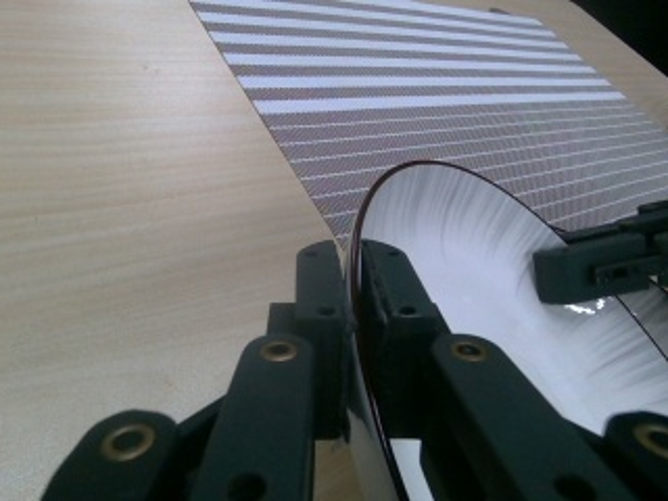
<question>how far away is pixel (x=474, y=209) from the camera in this shot
In centimeters, please. Roughly is fine.</question>
<answer>19 cm</answer>
<question>Is pixel (x=88, y=253) more remote from the camera than pixel (x=259, y=395)? Reply YES or NO.</question>
<answer>YES</answer>
<question>What depth does the camera see pixel (x=80, y=418) at? In centimeters, please. Roughly is fine.</question>
<answer>13 cm</answer>
<question>Pixel (x=161, y=57) — depth? In centimeters, please. Roughly is fine.</question>
<answer>25 cm</answer>
<question>Determine whether pixel (x=347, y=61) is positioned at a distance of less than 70 cm from the camera. Reply YES or NO.</question>
<answer>YES</answer>
<question>How far does pixel (x=222, y=21) lie from the point of view of this shot? In centimeters, please. Roughly is fine.</question>
<answer>29 cm</answer>
